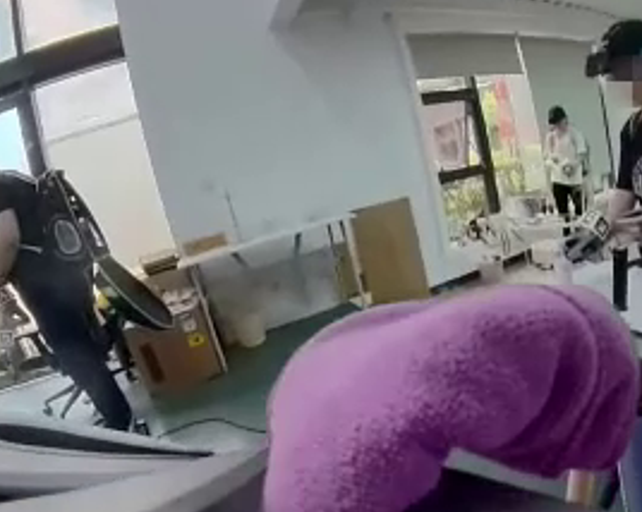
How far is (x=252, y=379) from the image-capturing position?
198.9 cm

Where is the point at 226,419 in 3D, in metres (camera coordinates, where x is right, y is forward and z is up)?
(-0.459, 1.618, -0.795)

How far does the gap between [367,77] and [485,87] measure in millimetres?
1517

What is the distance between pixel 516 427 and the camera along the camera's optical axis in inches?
2.61

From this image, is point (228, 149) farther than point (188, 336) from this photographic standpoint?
Yes

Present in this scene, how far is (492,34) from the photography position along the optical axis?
11.459 ft

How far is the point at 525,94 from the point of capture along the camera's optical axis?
3710mm

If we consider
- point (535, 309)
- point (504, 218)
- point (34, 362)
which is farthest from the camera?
point (504, 218)

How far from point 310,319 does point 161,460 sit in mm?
2656

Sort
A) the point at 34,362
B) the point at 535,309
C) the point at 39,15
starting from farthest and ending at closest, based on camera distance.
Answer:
1. the point at 39,15
2. the point at 34,362
3. the point at 535,309

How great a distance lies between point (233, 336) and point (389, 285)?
4.546 ft

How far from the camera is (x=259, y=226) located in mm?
2777

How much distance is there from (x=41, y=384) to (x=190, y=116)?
8.125 ft

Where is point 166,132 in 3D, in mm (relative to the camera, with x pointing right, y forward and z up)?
(-1155, 2538, 940)

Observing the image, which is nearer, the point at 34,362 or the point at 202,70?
the point at 34,362

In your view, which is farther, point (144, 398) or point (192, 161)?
point (192, 161)

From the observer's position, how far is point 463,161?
357.8 centimetres

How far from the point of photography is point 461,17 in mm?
3226

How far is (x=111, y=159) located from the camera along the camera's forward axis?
8.718ft

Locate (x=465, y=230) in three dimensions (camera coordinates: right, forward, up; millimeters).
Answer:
(1465, 3532, 263)

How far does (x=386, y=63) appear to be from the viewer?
3.011m

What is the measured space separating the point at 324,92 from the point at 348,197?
89.6 centimetres

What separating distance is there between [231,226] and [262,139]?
716mm
